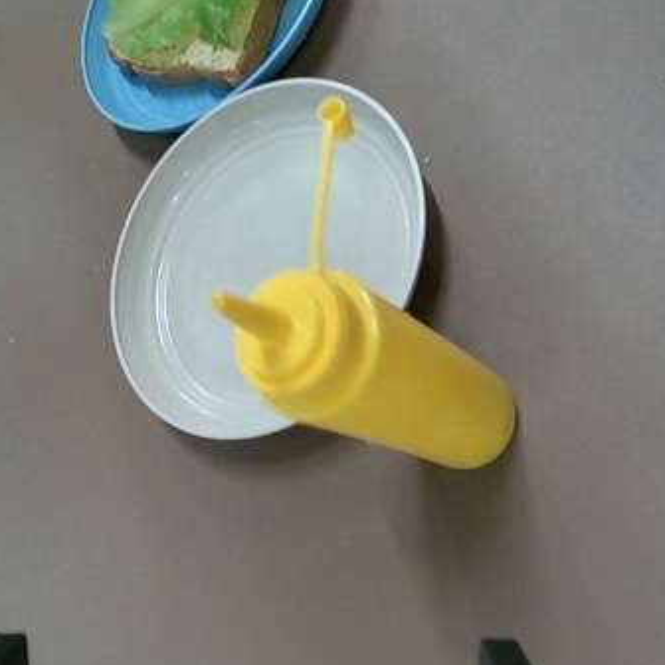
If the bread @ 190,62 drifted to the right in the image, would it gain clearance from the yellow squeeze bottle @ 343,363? no
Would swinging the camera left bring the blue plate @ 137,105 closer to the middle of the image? yes
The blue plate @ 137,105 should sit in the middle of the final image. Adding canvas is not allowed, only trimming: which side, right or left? right
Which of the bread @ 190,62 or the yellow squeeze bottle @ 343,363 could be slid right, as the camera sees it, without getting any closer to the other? the yellow squeeze bottle
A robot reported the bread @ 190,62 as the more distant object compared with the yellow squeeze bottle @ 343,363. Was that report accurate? yes
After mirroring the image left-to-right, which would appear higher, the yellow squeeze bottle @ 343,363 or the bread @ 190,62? the bread
